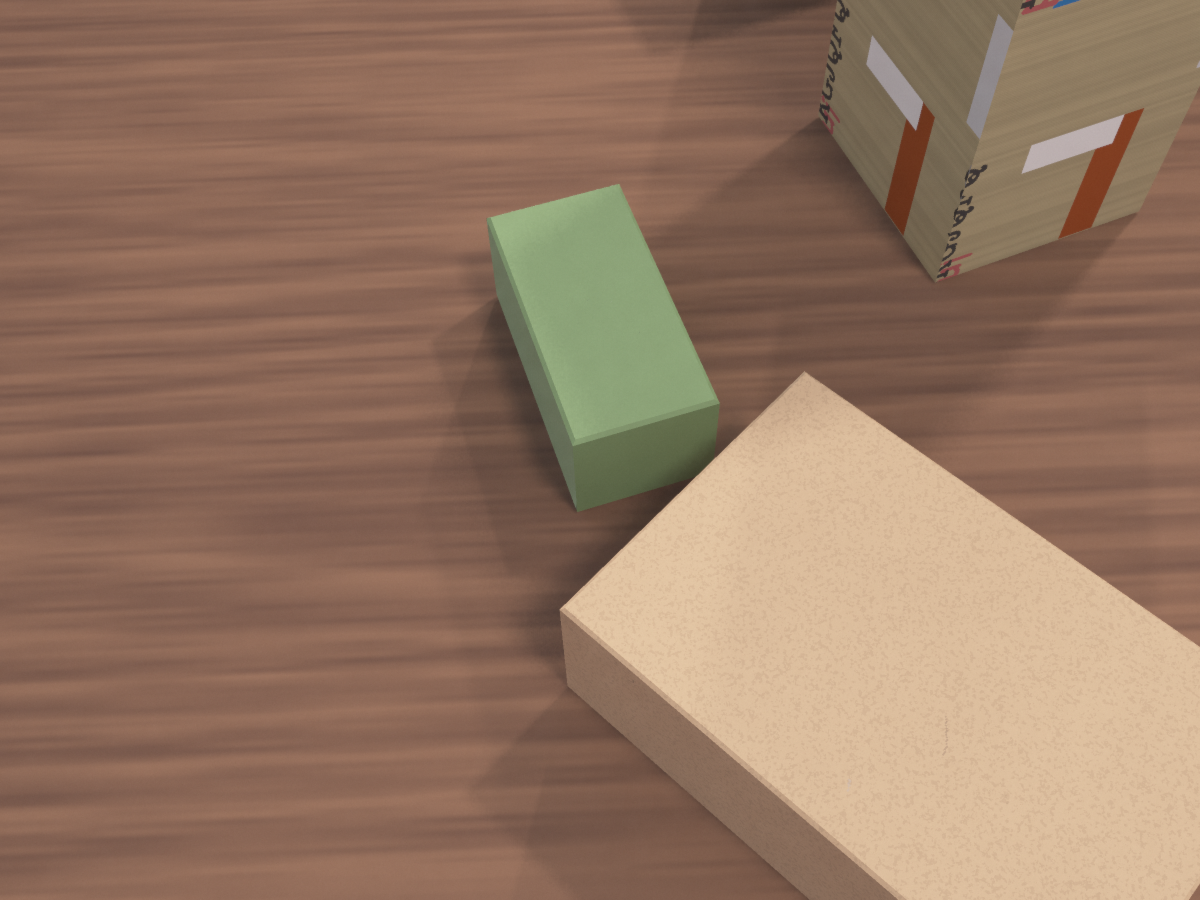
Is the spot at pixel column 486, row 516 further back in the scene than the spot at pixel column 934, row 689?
Yes

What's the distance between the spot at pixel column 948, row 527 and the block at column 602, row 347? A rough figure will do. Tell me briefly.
It's about 91 mm.

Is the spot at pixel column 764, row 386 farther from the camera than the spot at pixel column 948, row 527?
Yes

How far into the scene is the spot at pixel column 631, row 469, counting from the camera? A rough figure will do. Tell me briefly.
318 mm.

